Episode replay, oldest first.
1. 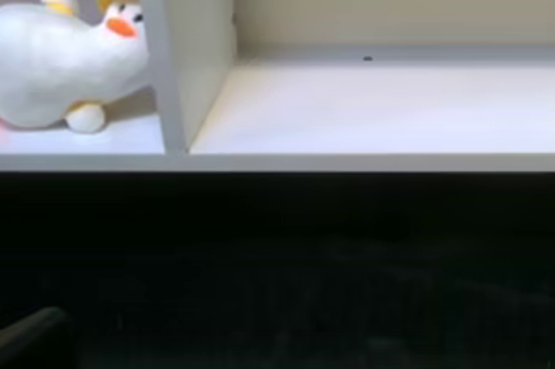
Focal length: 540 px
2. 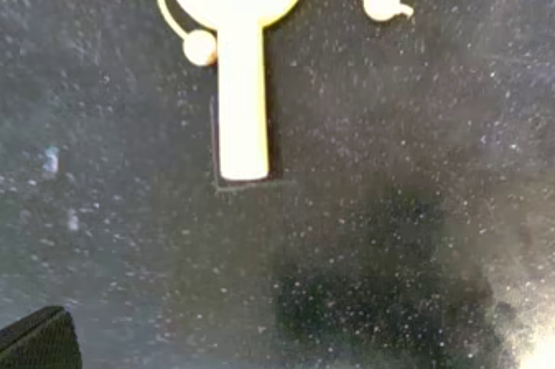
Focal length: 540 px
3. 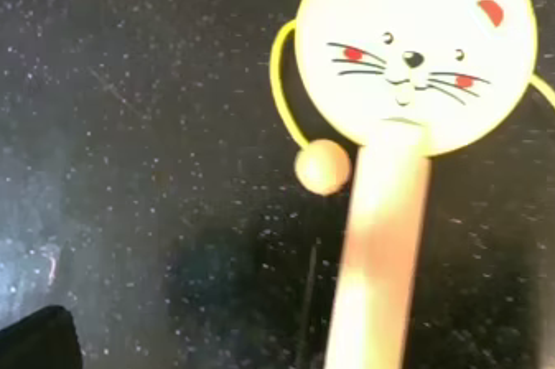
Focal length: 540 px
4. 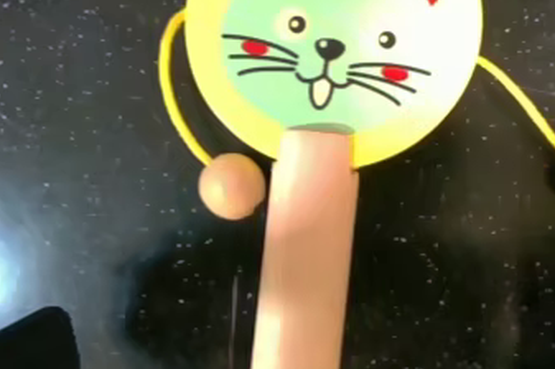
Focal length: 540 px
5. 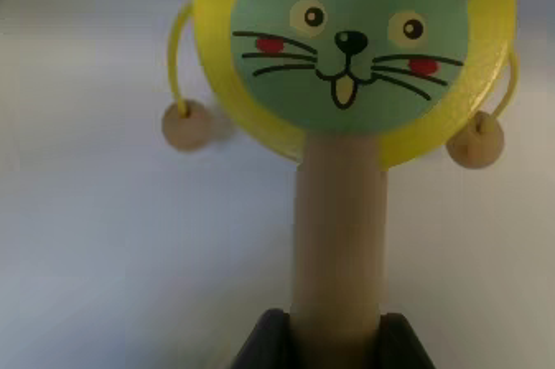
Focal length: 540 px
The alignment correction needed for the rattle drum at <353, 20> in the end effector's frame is 0.00m right and 0.05m up.
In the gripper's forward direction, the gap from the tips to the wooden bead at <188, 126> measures 0.06m.
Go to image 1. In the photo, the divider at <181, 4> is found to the left of the gripper.
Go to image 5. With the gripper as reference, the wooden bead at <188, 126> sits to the left.
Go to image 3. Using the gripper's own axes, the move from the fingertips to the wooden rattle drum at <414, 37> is 0.01m right, 0.04m up and 0.03m forward.
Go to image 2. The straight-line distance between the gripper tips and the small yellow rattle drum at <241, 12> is 0.11m.
